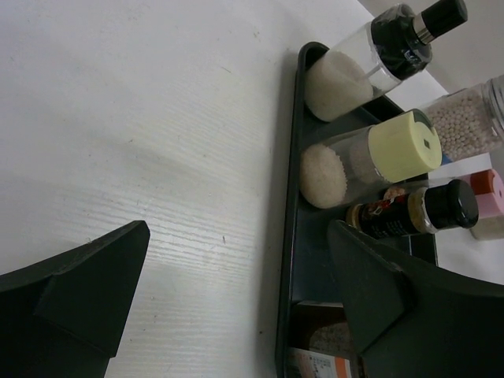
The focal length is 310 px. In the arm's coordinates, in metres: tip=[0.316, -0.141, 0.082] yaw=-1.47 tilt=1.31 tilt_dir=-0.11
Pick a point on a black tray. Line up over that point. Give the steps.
Black tray: pixel (307, 279)
Going straight down, the gripper lands at: (174, 248)
Offset right in the picture ~ 0.122 m
Offset up in the picture ~ -0.014 m
Picture right, in the arm's axes = (cos(yaw), sin(yaw)) = (cos(-1.47), sin(-1.47)) = (0.101, -0.995)
Picture up, in the arm's axes = (-sin(yaw), cos(yaw)) = (0.995, 0.101)
Move = offset right * picture right + offset up * picture up = 0.122 * (0.101, -0.995) + (-0.014) * (0.995, 0.101) = (-0.002, -0.123) m
New position = tip + move = (0.316, -0.141) + (-0.002, -0.123) = (0.314, -0.264) m
Length of the move = sqrt((-0.002)**2 + (-0.123)**2) = 0.123 m
Already lined up (within 0.02 m)? 0.123 >= 0.02, so no
